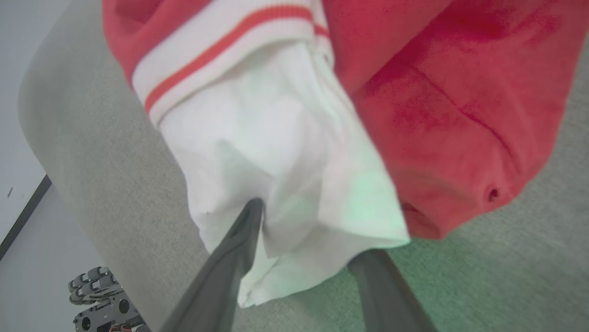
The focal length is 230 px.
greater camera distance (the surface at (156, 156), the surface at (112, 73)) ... surface at (112, 73)
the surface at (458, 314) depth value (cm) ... 10.1
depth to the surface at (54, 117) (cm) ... 25.7
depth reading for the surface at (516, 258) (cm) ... 9.8
